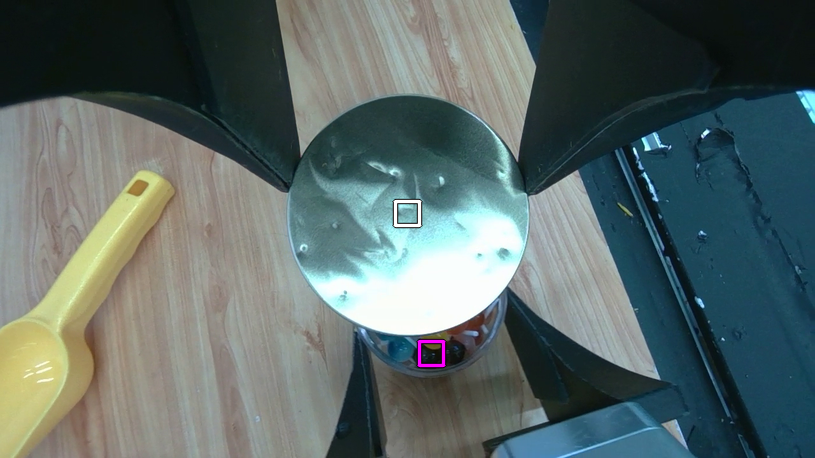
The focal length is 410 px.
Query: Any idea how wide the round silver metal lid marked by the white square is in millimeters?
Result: 78
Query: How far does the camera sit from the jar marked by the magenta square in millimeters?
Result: 202
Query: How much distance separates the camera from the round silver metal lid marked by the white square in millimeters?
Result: 133
